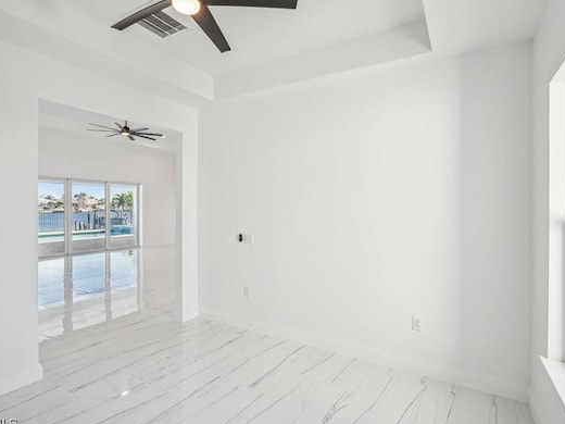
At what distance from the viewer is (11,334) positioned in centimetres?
267

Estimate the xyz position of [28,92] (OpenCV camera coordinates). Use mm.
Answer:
(-1993, -938, 2742)

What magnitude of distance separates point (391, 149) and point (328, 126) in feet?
2.20

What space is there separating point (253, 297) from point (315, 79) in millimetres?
2383

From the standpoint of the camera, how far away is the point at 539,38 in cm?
220

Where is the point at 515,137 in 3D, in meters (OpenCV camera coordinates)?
(1.70, -0.54, 2.47)

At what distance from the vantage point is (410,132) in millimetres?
2903

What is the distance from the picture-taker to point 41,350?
334 centimetres

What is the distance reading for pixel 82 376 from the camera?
2859 millimetres

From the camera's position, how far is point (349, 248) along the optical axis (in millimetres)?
3236

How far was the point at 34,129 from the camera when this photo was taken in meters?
2.76

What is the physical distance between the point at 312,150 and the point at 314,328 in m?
1.78

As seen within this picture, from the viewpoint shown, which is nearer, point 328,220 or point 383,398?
point 383,398

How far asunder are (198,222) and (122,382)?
1993mm

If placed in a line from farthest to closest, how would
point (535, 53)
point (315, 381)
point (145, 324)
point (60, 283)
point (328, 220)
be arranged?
point (60, 283)
point (145, 324)
point (328, 220)
point (315, 381)
point (535, 53)

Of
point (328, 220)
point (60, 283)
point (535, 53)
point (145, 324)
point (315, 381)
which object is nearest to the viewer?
point (535, 53)

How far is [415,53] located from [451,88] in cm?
40

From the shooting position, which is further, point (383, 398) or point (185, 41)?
point (185, 41)

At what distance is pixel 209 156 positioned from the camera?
13.8 feet

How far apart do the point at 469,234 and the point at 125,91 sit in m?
3.45

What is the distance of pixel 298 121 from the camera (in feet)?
11.5

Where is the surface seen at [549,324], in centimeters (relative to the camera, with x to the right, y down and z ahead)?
(159, 67, 203)

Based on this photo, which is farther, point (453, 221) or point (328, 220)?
point (328, 220)
